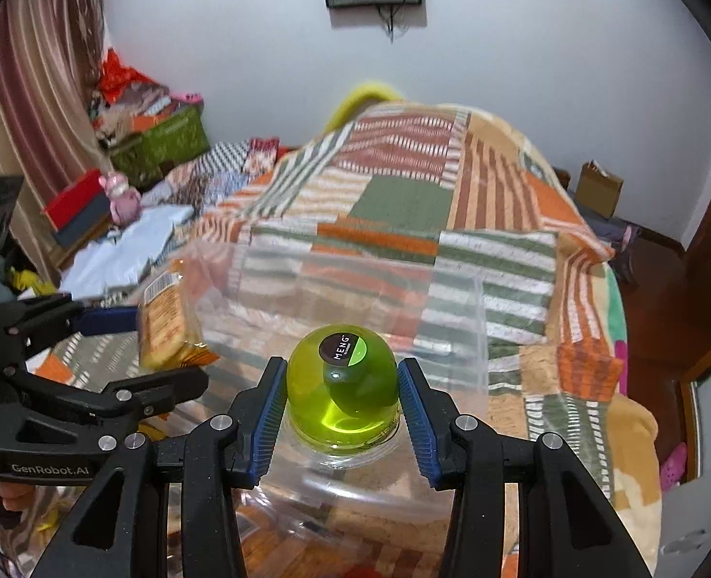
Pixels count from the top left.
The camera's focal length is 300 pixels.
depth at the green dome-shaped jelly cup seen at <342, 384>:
9.8 centimeters
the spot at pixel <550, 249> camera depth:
24.0 centimeters
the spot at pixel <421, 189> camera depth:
35.8 centimeters
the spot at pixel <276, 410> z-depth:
9.0 centimeters
